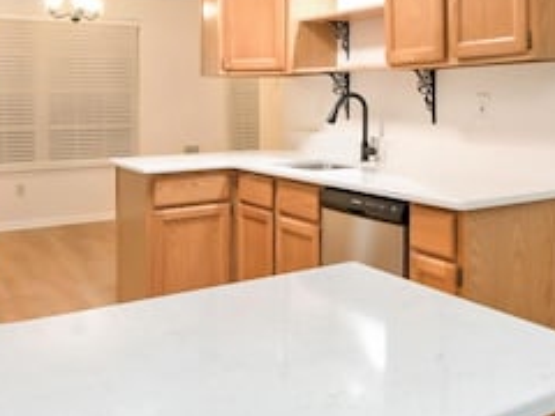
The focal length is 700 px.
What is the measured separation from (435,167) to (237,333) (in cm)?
235

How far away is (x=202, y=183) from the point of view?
157 inches

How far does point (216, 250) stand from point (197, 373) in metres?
3.04

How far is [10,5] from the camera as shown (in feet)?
22.9

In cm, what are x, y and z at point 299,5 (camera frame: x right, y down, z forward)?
(13, -116, 397)

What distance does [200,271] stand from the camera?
4023 millimetres

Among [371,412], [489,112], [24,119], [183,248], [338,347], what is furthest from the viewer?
[24,119]

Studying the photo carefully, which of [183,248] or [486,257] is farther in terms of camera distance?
[183,248]

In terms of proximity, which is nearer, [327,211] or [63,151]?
[327,211]

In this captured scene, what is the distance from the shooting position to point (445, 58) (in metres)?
2.82

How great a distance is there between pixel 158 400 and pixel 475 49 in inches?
83.1

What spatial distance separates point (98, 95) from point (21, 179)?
40.3 inches

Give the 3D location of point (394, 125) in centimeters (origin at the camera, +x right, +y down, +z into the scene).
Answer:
(63, -44, 367)

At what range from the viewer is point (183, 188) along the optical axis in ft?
13.0

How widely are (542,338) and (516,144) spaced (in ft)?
6.47

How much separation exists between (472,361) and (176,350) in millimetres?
432

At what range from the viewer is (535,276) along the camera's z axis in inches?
102

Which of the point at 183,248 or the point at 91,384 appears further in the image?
the point at 183,248

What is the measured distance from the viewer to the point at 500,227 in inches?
97.8

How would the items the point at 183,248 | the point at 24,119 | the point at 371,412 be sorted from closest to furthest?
the point at 371,412
the point at 183,248
the point at 24,119

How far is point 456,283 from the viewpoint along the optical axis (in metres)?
2.48

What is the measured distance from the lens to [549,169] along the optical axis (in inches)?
107

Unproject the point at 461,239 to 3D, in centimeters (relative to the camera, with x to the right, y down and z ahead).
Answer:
(65, 11, 245)
